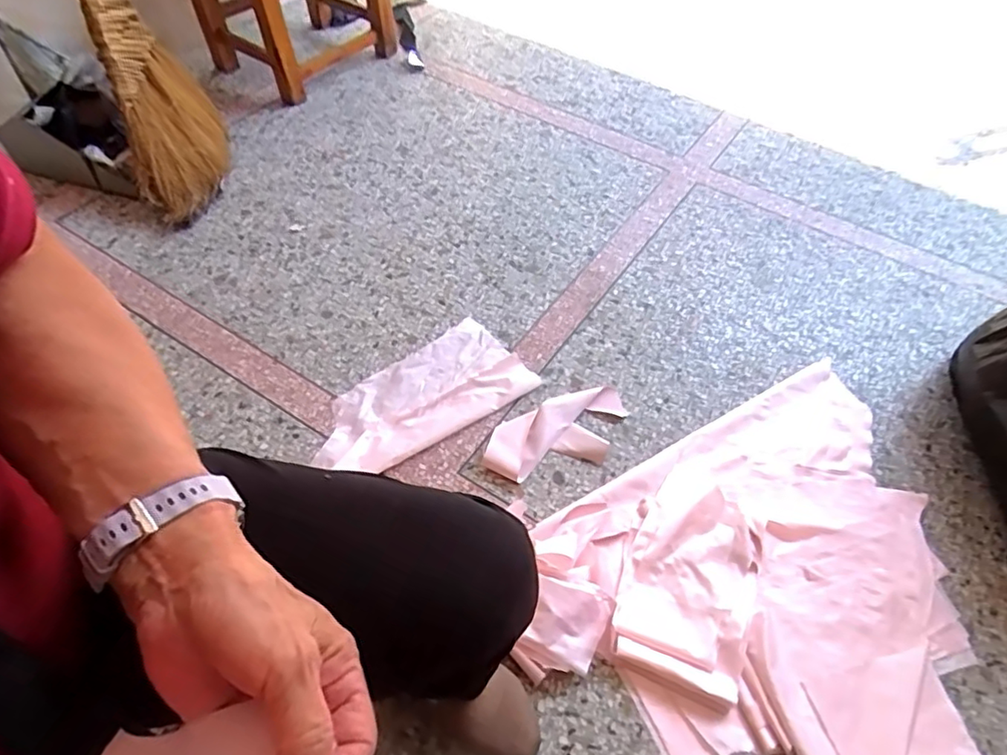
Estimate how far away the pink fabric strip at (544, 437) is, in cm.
93.0
